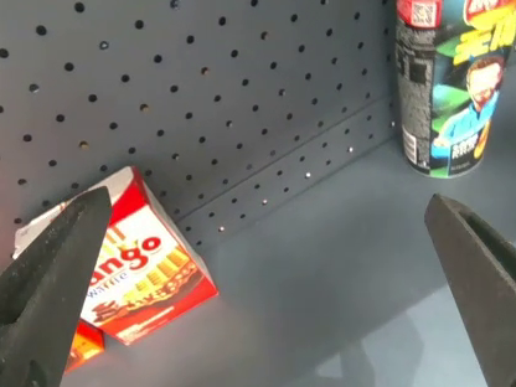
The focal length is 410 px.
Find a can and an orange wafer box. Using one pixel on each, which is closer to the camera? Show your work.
Can: at (454, 32), depth ≈ 26.8 cm
Orange wafer box: at (151, 283), depth ≈ 33.0 cm
Comparison: 26.8 < 33.0
Closer: can
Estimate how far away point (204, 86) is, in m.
0.300
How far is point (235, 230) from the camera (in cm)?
41.5
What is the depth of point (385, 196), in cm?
38.8
